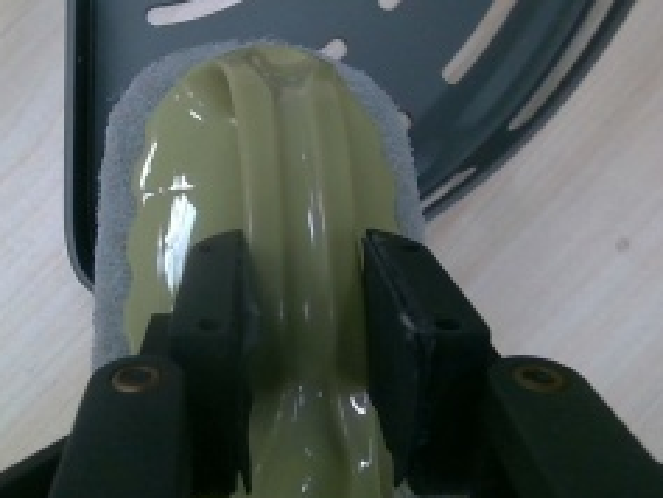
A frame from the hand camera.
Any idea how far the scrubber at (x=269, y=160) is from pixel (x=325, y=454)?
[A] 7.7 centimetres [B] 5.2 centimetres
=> B
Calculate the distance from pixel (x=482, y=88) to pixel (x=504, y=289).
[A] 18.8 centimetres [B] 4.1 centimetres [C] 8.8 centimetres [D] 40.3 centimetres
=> C
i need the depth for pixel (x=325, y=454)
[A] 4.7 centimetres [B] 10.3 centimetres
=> B
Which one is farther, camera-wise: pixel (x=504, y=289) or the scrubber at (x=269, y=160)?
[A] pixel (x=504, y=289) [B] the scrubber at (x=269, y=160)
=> A
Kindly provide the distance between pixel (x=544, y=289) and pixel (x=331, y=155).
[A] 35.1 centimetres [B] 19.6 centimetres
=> B
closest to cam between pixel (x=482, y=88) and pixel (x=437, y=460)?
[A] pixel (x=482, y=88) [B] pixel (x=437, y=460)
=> B
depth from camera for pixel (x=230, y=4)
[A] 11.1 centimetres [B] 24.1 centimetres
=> B
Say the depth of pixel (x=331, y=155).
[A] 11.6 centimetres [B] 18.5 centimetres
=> A
